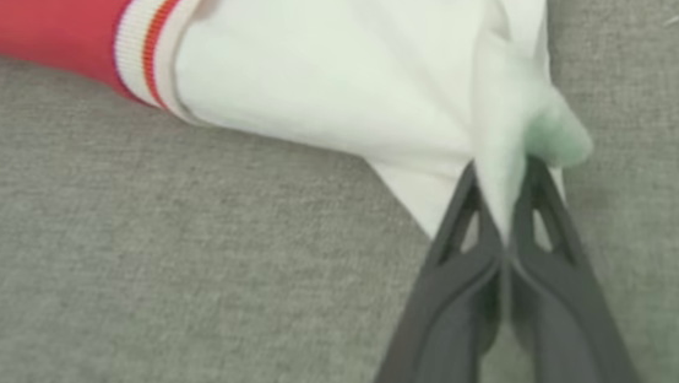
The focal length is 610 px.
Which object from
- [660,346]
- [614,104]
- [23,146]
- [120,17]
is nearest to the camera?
[660,346]

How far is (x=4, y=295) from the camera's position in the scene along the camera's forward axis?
0.490 feet

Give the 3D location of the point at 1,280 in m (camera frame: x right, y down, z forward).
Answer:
(-0.071, 0.019, 0.152)

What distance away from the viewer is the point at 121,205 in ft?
0.497

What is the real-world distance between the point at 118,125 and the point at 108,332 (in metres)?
0.056

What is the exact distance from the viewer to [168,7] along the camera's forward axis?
138mm

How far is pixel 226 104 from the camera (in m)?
0.132

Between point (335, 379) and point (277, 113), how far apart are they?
0.052m

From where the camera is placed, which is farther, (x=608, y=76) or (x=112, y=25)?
(x=112, y=25)

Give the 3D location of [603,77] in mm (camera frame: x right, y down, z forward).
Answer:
(59, -26, 125)

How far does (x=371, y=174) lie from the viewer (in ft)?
0.433

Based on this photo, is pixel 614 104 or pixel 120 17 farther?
pixel 120 17

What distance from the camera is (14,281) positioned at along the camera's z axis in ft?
0.494

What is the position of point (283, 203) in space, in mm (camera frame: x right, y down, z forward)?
(-11, 2, 136)

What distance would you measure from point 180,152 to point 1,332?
0.050 m

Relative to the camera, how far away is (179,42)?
0.445ft

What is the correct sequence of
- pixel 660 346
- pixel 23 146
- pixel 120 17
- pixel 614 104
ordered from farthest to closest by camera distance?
pixel 23 146
pixel 120 17
pixel 614 104
pixel 660 346

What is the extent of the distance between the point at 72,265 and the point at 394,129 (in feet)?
0.255

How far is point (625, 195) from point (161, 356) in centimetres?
9.4

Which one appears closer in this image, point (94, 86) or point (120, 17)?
point (120, 17)

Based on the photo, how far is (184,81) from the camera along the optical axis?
0.135 metres

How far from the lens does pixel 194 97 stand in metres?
0.135
